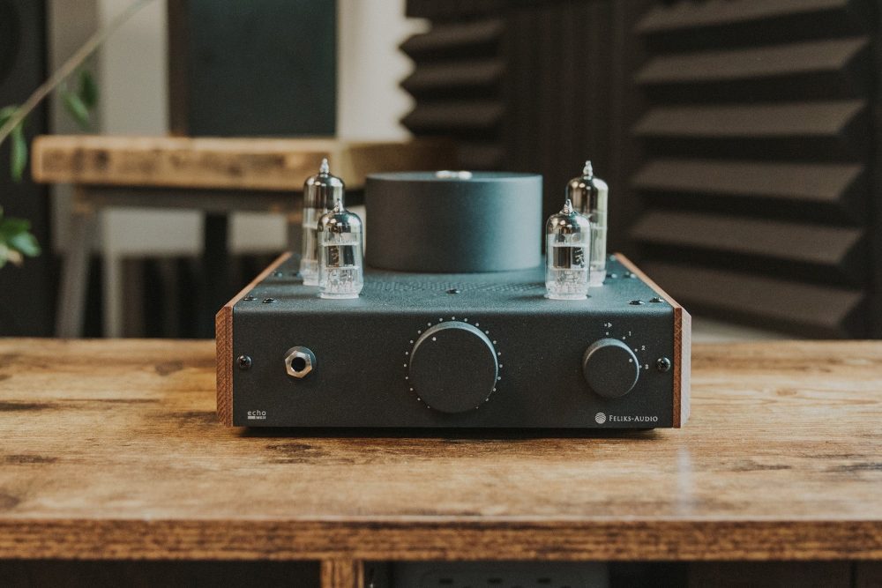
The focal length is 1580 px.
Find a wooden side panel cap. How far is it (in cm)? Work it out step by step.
Location: (227, 345)
Opposite edges: (218, 419), (283, 253)
Size in pixels = sqrt((283 - 218)^2 + (419 - 253)^2) = 178 px
True size ≈ 7.9 cm
Depth = focal length * true size / size in pixels = 1580 * 7.9 / 178 = 70.1 cm
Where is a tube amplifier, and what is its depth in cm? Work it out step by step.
Location: (453, 328)
Opposite edges: (217, 328), (686, 328)
Size in pixels = 686 - 217 = 469 px
True size ≈ 20.9 cm
Depth = focal length * true size / size in pixels = 1580 * 20.9 / 469 = 70.4 cm
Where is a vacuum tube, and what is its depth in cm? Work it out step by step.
Location: (312, 212)
Opposite edges: (304, 283), (326, 159)
Size in pixels = sqrt((326 - 304)^2 + (283 - 159)^2) = 126 px
True size ≈ 6.7 cm
Depth = focal length * true size / size in pixels = 1580 * 6.7 / 126 = 84.0 cm
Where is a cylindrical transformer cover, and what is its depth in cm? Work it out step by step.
Location: (454, 220)
Opposite edges: (368, 222), (541, 220)
Size in pixels = sqrt((541 - 368)^2 + (222 - 220)^2) = 173 px
True size ≈ 8.9 cm
Depth = focal length * true size / size in pixels = 1580 * 8.9 / 173 = 81.3 cm
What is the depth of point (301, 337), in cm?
70.0
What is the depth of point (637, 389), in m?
0.703
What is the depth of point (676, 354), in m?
0.701
